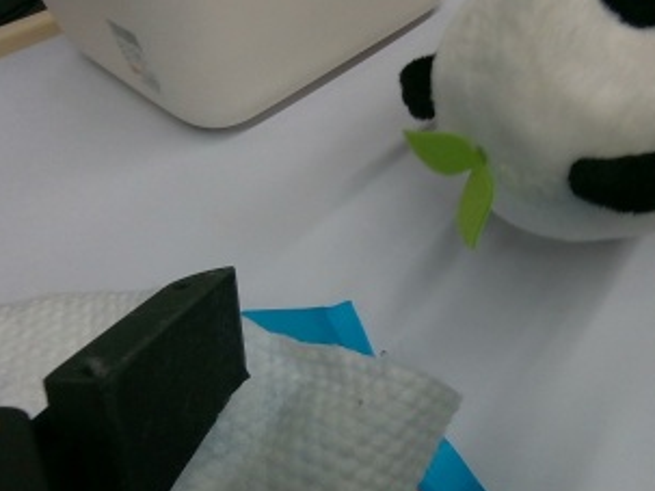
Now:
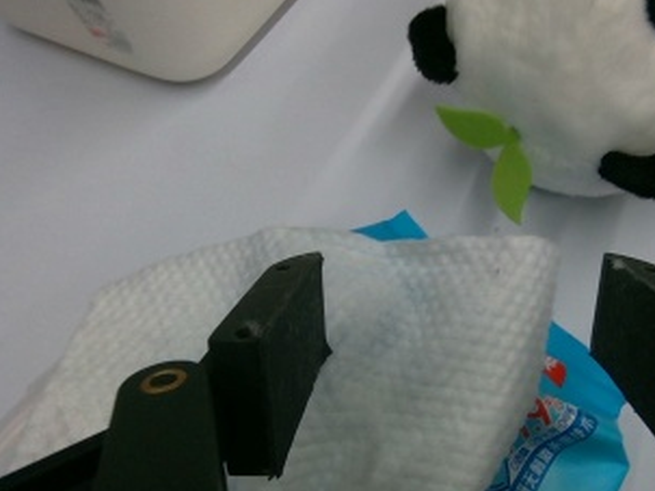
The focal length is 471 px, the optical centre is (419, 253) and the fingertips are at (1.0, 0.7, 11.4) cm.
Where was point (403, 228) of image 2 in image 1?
[338, 318]
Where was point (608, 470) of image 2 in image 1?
out of view
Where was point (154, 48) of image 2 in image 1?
[178, 91]
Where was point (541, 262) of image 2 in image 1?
[421, 403]
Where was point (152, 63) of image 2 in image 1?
[176, 105]
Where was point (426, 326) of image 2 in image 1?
[266, 444]
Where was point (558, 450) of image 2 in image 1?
out of view
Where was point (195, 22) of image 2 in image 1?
[224, 77]
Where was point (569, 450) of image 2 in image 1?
out of view
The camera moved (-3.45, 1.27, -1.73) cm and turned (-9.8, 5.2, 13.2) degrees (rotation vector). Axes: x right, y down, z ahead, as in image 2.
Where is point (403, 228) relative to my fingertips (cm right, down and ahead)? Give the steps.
Match in image 1: (338, 318)
Lens distortion: small
With the camera's turn undone = (338, 318) rotated by (9.8, -5.2, -13.2) degrees = (303, 260)
Disparity in x = 303 - 403 = -100 px
Pixels from centre = 303 - 419 = -116 px
Depth = (focal length * move right - pixels from centre * move ahead) / disparity = (471 * (-3.45) - (-116) * (-1.73)) / (-100) = (-1624.95 - 200.68) / (-100) = -1825.63 / (-100) = 18.3 cm
Right of the camera = (x - centre x) * depth / focal length = (403 - 419) * 18.3 / 471 = -0.6 cm
Down from the camera = (y - centre y) * depth / focal length = (228 - 253) * 18.3 / 471 = -1.0 cm
From the fingertips = (right, down, depth) - fingertips = (-0.6, -1.0, 18.3) - (1.0, 0.7, 11.4) = (-1.6, -1.7, 6.9) cm
Between the fingers? no
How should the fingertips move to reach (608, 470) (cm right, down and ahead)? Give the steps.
Match in image 1: out of view, so can't triangulate
Depth ~ 13.3 cm
Right of the camera = (x - centre x) * depth / focal length = (608 - 419) * 13.3 / 471 = 5.3 cm
Down from the camera = (y - centre y) * depth / focal length = (470 - 253) * 13.3 / 471 = 6.1 cm
From the fingertips = (right, down, depth) - fingertips = (5.3, 6.1, 13.3) - (1.0, 0.7, 11.4) = (4.3, 5.4, 1.9) cm
Between the fingers? no
